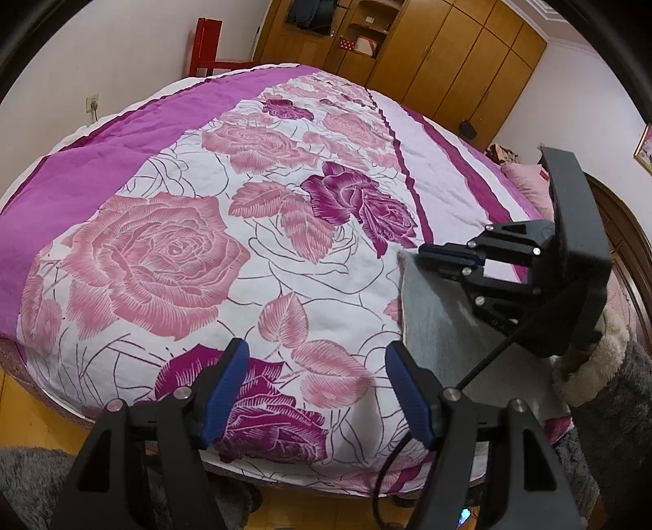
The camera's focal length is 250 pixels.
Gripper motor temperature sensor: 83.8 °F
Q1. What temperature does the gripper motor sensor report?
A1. The gripper motor sensor reports 83.8 °F.

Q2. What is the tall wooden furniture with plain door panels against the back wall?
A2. It is a wardrobe.

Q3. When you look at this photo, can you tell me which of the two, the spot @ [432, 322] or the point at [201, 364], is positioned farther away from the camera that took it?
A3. the spot @ [432, 322]

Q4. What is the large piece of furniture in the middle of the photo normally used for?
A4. It is a bed, normally used for sleeping.

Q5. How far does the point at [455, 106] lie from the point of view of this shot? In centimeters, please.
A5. 208.7 cm

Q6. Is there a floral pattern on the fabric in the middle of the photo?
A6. Yes, the fabric has a floral pattern.

